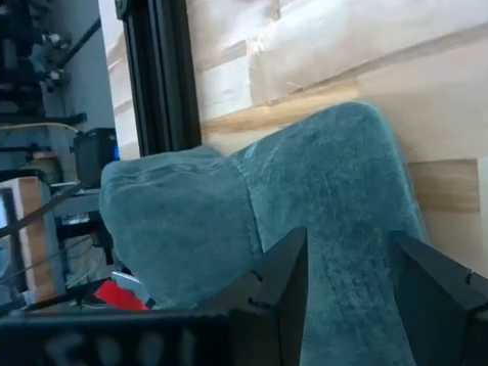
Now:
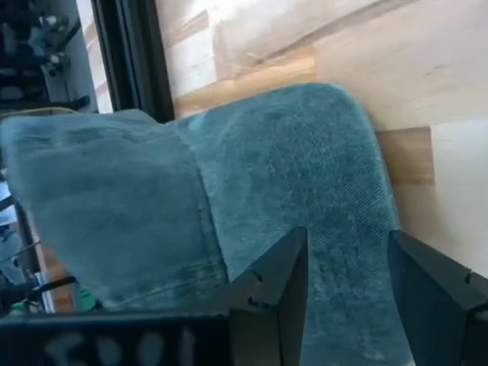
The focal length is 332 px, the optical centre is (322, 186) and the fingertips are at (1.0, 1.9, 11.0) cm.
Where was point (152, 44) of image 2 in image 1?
[185, 70]
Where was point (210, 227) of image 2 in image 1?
[257, 245]
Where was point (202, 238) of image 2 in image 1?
[251, 255]
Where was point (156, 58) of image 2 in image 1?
[187, 84]
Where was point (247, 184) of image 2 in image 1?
[286, 203]
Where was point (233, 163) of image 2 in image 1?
[275, 184]
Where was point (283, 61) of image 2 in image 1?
[325, 92]
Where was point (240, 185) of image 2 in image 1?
[281, 204]
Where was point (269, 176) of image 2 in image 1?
[304, 195]
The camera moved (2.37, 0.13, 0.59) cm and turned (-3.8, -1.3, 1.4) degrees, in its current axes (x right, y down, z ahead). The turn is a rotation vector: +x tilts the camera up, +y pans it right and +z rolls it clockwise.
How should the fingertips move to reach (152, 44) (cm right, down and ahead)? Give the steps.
In image 1: (185, 70)
Lens distortion: small
Corrected for the turn = (185, 70) rotated by (3.8, 1.3, -1.4) degrees = (187, 49)
Disparity in x = 187 − 152 = 35 px
Pixels from centre = 187 − 322 = -135 px
Depth = (focal length × move right − pixels from centre × move ahead) ÷ disparity = (332 × 2.37 − (-135) × 0.59) ÷ 35 = (786.84 − (-79.65)) ÷ 35 = 866.49 ÷ 35 = 24.8 cm
Right of the camera = (x − centre x) × depth ÷ focal length = (152 − 322) × 24.8 ÷ 332 = -12.7 cm
Down from the camera = (y − centre y) × depth ÷ focal length = (44 − 186) × 24.8 ÷ 332 = -10.6 cm
From the fingertips = (right, down, depth) − fingertips = (-12.7, -10.6, 24.8) − (1.0, 1.9, 11.0) = (-13.7, -12.5, 13.8) cm
Between the fingers? no
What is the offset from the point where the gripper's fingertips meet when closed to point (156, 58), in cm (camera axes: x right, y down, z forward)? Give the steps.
In image 1: (187, 84)
Lens distortion: small
Corrected for the turn = (187, 84) rotated by (3.8, 1.3, -1.4) degrees = (190, 64)
Disparity in x = 190 − 156 = 34 px
Pixels from centre = 190 − 322 = -132 px
Depth = (focal length × move right − pixels from centre × move ahead) ÷ disparity = (332 × 2.37 − (-132) × 0.59) ÷ 34 = (786.84 − (-77.88)) ÷ 34 = 864.72 ÷ 34 = 25.4 cm
Right of the camera ≈ -12.9 cm
Down from the camera ≈ -9.9 cm
From the fingertips = (right, down, depth) − fingertips = (-12.9, -9.9, 25.4) − (1.0, 1.9, 11.0) = (-13.9, -11.8, 14.4) cm
Between the fingers? no
